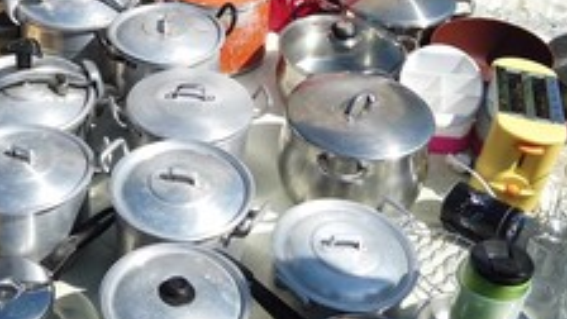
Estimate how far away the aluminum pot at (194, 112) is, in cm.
161.9
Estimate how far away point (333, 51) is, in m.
1.885
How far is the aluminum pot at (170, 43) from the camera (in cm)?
178.7
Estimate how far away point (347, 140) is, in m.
1.553
